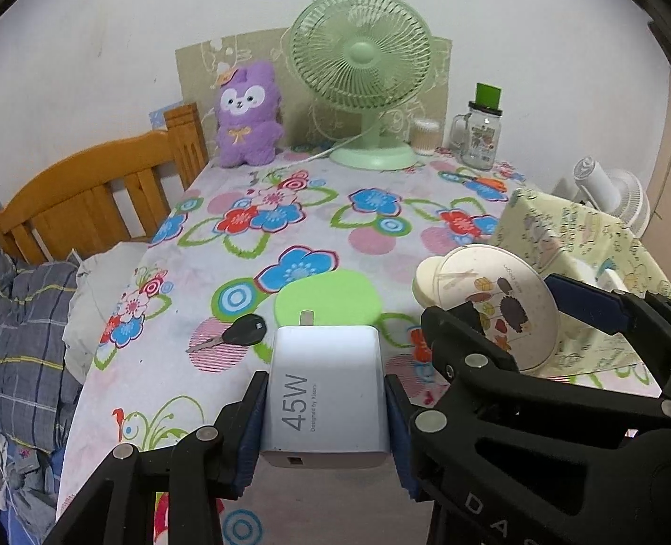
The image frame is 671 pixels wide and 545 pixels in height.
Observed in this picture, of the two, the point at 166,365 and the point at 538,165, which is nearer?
the point at 166,365

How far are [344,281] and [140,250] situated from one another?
412 millimetres

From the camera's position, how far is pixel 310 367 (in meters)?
0.105

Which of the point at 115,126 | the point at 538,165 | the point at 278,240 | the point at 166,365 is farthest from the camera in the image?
the point at 538,165

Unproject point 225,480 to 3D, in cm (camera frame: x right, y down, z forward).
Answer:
(-2.7, 5.1, 5.5)

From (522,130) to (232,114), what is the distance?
716mm

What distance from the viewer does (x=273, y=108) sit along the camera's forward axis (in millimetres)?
491

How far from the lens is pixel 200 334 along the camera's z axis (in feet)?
0.769

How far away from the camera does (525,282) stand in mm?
127

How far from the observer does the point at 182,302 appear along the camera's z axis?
0.861ft

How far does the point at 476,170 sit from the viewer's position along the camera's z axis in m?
0.531

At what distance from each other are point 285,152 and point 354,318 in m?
0.467

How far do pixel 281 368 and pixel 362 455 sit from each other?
4.5cm

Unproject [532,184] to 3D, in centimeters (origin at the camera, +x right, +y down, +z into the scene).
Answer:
(42.6, -20.2, 50.7)

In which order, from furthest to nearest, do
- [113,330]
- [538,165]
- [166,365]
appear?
[538,165], [113,330], [166,365]

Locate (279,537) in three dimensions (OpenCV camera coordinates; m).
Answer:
(-0.032, 0.157, 0.117)

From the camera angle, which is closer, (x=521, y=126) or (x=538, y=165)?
(x=521, y=126)

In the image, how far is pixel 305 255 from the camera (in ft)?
1.024

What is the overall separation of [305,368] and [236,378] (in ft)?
0.412

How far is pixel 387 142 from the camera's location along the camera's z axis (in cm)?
55.7

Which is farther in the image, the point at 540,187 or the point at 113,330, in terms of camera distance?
the point at 540,187

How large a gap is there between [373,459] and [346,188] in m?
0.398

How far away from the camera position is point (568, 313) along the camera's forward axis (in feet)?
0.385
